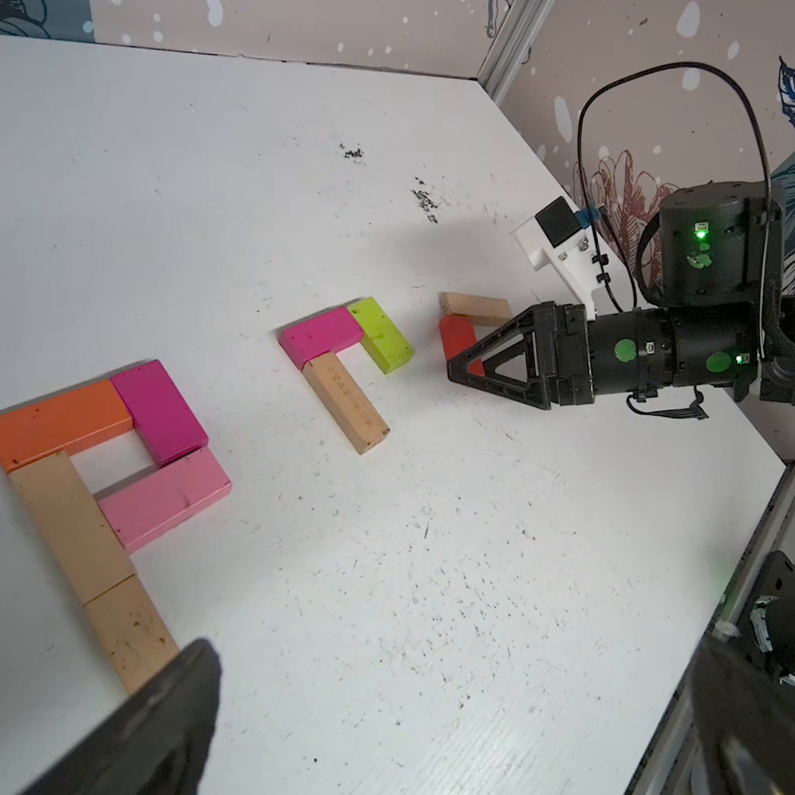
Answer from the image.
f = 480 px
Measured along its longest side, the magenta block seen at x=158, y=412 is about 6 centimetres.
Between the lime block seen at x=380, y=333 and the orange block seen at x=59, y=423, the one that lies farther from the camera is the lime block.
The width of the pink block seen at x=167, y=497 is 3 centimetres.
The camera is separated from the magenta block seen at x=158, y=412 by 29 centimetres.
